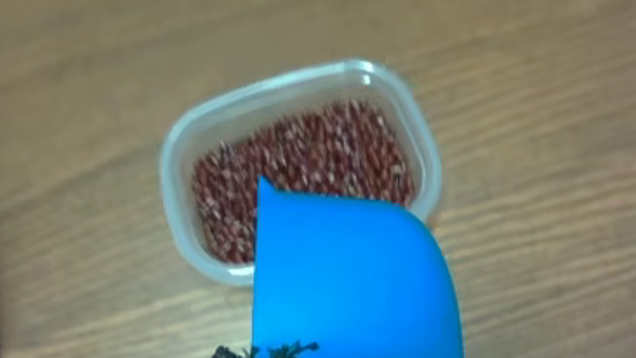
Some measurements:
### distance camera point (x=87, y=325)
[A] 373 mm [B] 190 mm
A

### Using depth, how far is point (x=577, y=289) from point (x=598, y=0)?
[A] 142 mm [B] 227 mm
B

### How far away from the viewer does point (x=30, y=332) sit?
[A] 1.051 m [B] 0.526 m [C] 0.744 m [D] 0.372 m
D

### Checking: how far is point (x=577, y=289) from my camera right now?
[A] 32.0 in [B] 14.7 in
B

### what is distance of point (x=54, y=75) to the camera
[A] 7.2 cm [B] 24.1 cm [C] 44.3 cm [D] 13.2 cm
C

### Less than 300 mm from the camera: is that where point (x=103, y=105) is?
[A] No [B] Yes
A

